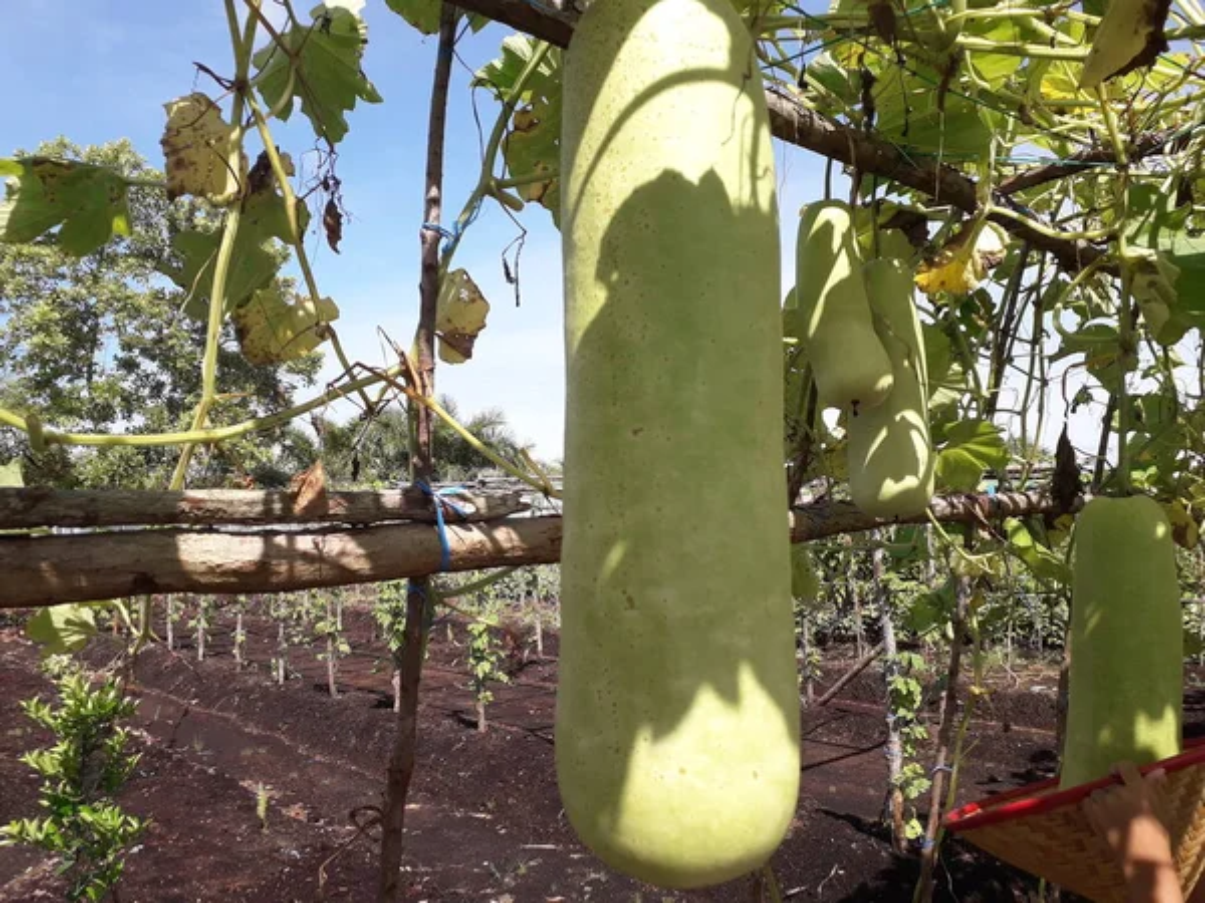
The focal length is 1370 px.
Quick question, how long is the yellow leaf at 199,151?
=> 0.4 feet
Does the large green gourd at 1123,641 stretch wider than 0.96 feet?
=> nope
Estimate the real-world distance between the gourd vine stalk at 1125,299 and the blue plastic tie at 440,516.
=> 2.9 feet
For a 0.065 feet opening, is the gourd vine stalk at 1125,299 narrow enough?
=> yep
